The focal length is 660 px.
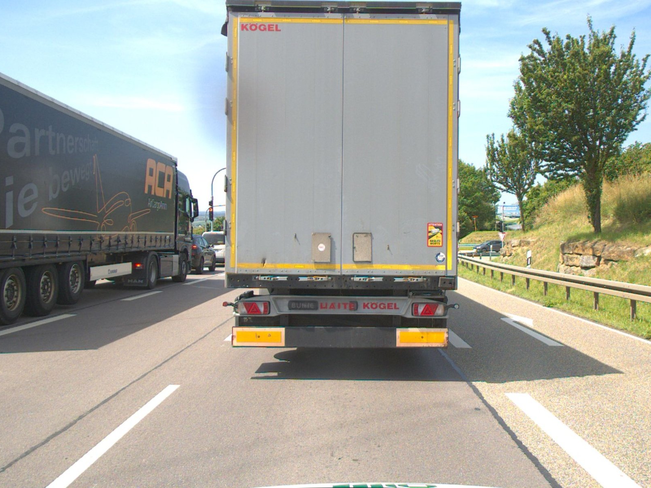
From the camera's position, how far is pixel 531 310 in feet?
49.7

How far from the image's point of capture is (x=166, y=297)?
56.5 ft

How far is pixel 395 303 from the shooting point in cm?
722

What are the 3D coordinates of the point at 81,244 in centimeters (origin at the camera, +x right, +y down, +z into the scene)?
(-511, 1, 1399)

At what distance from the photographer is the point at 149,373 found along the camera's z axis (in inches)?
295

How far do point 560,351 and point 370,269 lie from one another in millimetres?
3842

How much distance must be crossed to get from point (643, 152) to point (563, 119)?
1228 cm

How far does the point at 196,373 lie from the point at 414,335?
8.30 ft

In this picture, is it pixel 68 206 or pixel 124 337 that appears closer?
pixel 124 337

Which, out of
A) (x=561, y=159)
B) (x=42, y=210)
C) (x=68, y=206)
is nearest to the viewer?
(x=42, y=210)

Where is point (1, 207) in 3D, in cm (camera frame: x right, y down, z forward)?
(-529, -57, 1092)

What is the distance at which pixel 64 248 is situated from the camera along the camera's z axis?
12963 mm

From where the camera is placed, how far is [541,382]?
23.9 feet

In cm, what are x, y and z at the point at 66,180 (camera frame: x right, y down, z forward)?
(-514, -120, 1325)

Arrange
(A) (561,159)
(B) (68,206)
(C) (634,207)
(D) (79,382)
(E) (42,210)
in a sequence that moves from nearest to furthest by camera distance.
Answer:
1. (D) (79,382)
2. (E) (42,210)
3. (B) (68,206)
4. (A) (561,159)
5. (C) (634,207)

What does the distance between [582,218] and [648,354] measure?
21.0m

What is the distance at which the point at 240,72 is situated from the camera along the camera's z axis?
7089mm

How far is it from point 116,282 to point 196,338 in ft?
27.8

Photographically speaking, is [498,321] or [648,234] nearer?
[498,321]

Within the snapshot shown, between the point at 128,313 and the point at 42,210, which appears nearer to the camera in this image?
the point at 42,210

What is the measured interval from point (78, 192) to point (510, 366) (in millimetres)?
9773

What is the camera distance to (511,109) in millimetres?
22754

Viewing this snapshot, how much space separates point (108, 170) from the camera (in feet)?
51.0
